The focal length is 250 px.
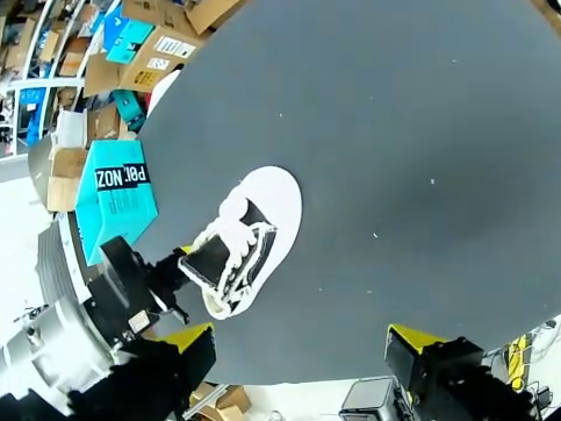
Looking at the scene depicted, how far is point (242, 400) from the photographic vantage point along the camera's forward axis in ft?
5.12

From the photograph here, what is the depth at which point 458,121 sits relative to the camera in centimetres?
21.2

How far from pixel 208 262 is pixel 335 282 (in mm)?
169

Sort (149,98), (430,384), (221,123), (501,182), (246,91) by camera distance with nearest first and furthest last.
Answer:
(430,384)
(501,182)
(246,91)
(221,123)
(149,98)

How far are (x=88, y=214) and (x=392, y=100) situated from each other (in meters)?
0.89

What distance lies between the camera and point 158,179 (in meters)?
0.53

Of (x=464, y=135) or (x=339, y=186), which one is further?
(x=339, y=186)

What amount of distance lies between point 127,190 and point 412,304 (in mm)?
593

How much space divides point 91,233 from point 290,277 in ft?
2.32

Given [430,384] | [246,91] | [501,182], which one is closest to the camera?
[430,384]

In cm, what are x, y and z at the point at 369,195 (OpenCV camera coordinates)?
(10.7, -1.9, 28.0)

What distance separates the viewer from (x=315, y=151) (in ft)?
1.02

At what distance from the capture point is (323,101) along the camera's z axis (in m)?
0.30

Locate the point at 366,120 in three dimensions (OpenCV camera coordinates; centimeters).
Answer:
(10.2, -11.2, 27.2)

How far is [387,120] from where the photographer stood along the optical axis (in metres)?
0.26

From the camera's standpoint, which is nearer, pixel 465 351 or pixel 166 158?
pixel 465 351

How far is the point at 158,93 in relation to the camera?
1.34m

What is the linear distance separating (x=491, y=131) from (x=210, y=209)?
44.4 centimetres

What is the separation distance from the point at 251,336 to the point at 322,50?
49.5 centimetres

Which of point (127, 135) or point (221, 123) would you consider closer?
point (221, 123)

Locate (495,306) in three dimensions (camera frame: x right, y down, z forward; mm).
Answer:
(265, 111, 196)

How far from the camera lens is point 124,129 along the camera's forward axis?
1428mm

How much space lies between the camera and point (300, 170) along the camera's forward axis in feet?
1.07
